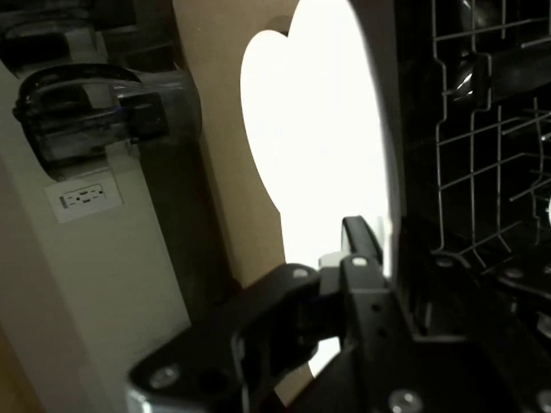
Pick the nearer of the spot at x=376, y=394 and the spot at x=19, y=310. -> spot at x=376, y=394
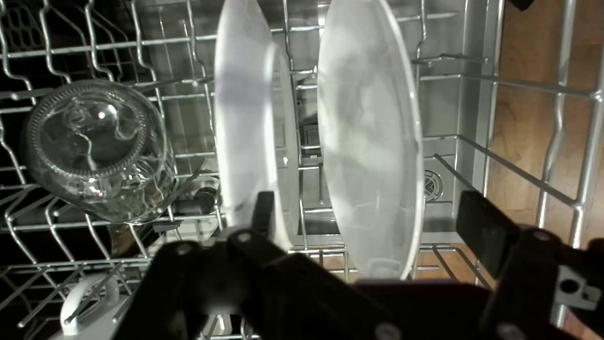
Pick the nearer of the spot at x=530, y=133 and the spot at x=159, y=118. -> spot at x=159, y=118
